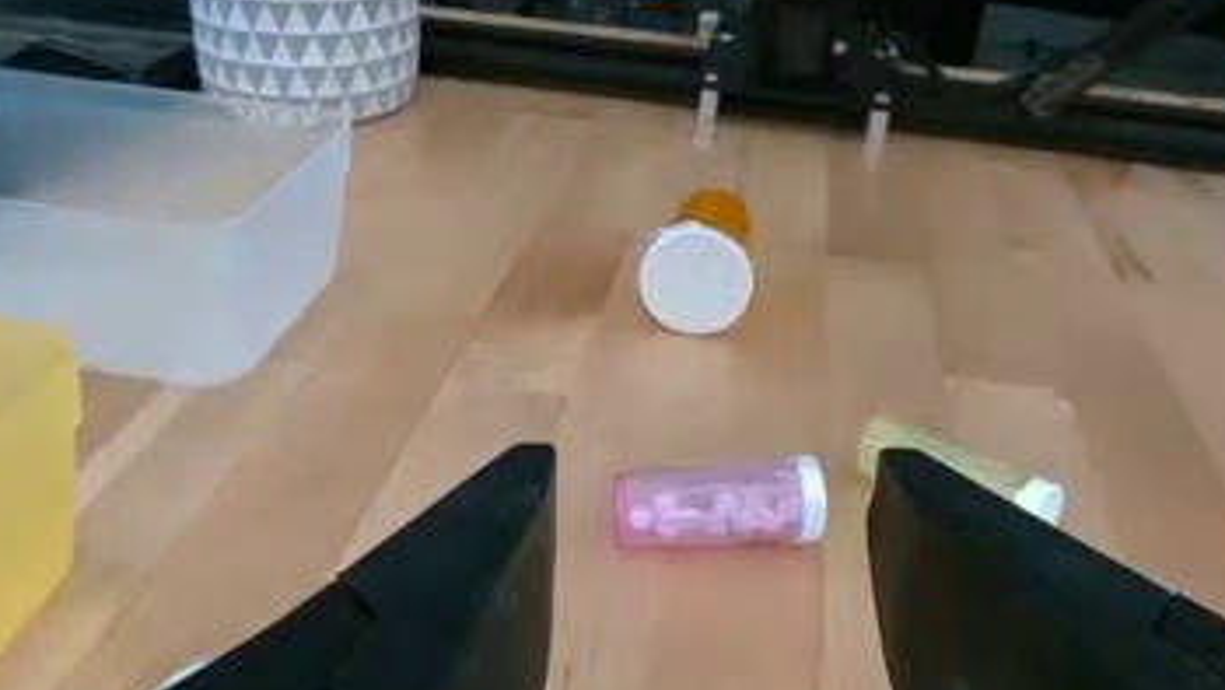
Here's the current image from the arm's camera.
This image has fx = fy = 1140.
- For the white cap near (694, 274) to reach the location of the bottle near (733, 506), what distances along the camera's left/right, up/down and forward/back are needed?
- right 0.4 cm, then down 7.2 cm, then back 11.0 cm
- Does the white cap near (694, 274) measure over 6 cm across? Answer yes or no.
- no
